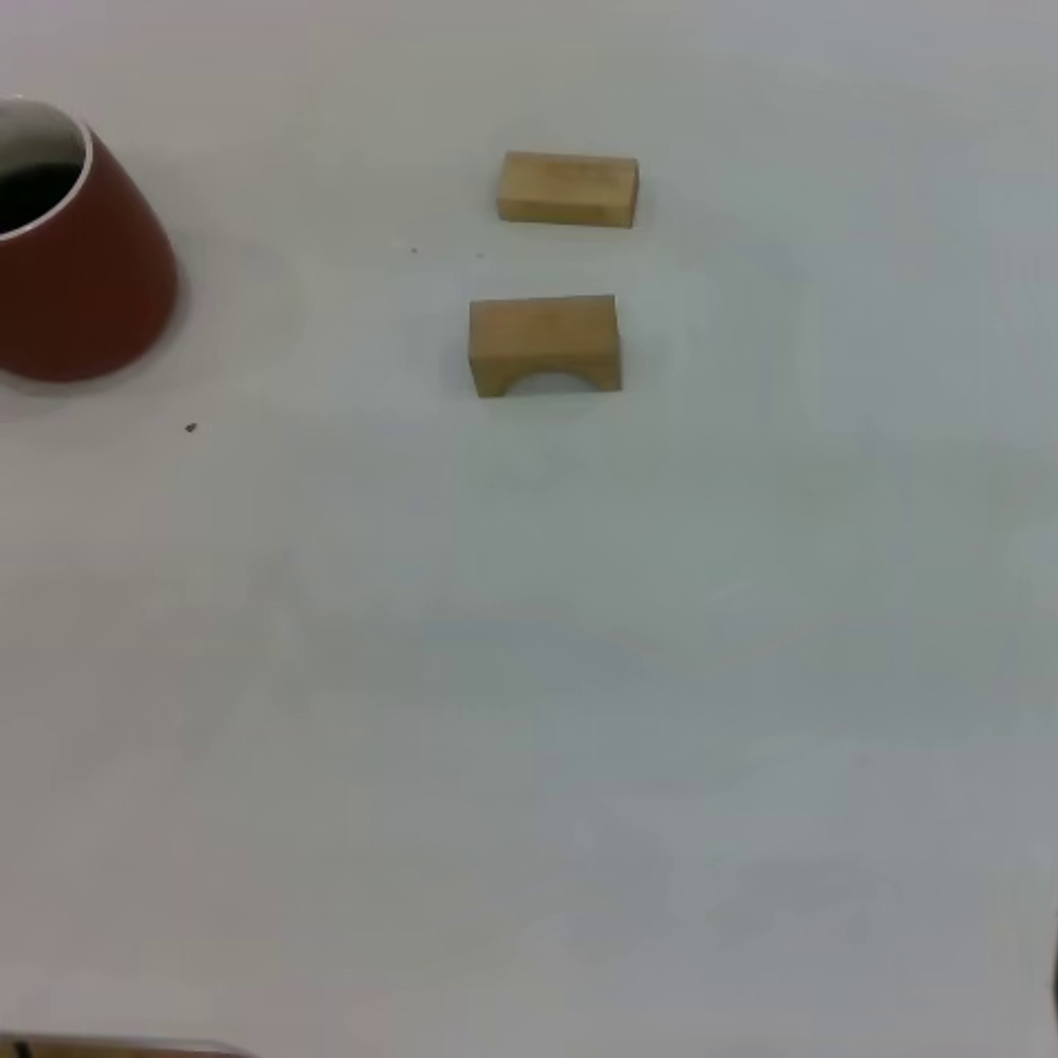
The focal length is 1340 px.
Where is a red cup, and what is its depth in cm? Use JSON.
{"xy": [78, 274], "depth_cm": 51.8}
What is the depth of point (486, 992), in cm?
44.7
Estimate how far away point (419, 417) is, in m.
0.56
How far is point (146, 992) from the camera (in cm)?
44.7
